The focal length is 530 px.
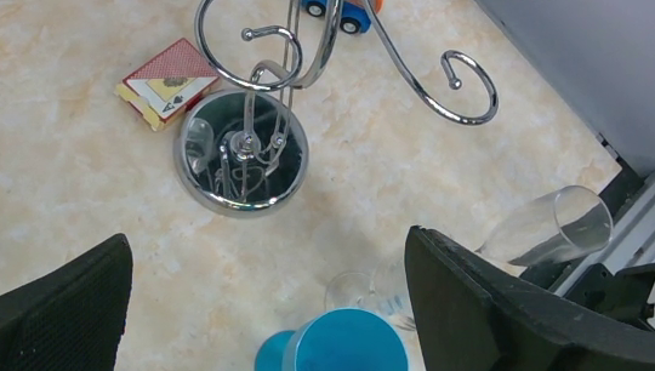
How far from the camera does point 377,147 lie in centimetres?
63.5

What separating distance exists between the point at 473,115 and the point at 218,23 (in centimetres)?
34.5

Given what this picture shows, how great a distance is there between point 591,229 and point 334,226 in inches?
9.96

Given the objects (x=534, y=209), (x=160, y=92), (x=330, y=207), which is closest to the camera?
(x=534, y=209)

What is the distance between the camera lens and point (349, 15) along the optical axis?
0.65 m

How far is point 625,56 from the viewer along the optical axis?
2.415ft

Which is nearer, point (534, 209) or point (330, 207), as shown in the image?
point (534, 209)

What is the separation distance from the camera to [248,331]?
0.52 m

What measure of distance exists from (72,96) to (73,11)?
0.11 meters

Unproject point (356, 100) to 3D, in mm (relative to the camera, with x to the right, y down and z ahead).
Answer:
(33, -105, 647)

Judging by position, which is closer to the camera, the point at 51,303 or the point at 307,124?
the point at 51,303

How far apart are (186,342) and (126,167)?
7.35 inches

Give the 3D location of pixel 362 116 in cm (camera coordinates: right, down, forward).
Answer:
(4.0, -8.3, 64.1)

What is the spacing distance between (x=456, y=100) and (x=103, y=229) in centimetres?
46.2

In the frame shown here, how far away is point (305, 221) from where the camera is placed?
0.57 m

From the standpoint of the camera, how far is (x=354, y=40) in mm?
677

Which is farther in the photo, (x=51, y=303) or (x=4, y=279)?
(x=4, y=279)

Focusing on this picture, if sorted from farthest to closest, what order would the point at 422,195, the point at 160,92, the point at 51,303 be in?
the point at 422,195, the point at 160,92, the point at 51,303

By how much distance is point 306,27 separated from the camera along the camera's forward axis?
0.66 m

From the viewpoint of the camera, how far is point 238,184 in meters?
0.54

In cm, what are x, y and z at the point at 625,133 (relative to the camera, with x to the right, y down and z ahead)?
(42.4, -7.5, 79.0)

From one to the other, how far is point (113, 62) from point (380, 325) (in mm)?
400

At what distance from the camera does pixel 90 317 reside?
0.353ft
